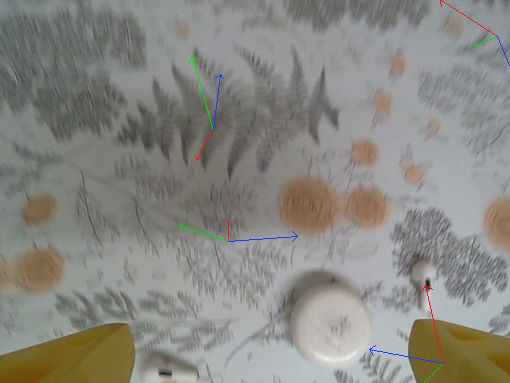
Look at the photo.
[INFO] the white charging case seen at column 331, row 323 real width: 1.9 in
